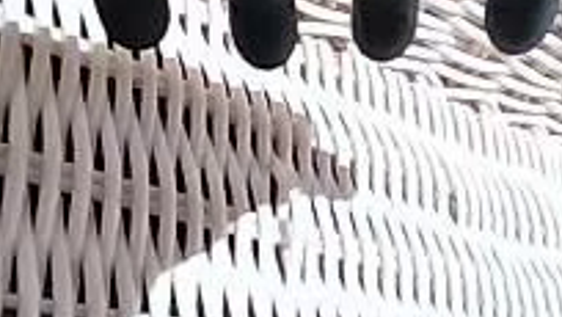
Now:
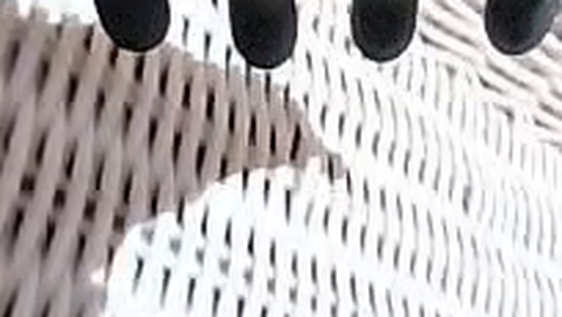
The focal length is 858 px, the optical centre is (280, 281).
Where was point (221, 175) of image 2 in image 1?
[207, 246]
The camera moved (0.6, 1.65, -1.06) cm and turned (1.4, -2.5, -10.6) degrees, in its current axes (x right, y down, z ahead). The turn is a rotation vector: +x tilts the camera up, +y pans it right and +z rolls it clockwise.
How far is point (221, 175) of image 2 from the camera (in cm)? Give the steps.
Match in image 1: (207, 246)
Lens distortion: small
Corrected for the turn = (207, 246) rotated by (-1.4, 2.5, 10.6) degrees = (250, 258)
Parallax in y = 258 - 175 = 83 px
Pixels from centre = 258 - 281 = -23 px
Depth = (focal length · move down - pixels from centre · move ahead) / parallax = (858 · 1.65 - (-23) · (-1.06)) / 83 = (1415.7 - 24.38) / 83 = 1391.32 / 83 = 16.8 cm
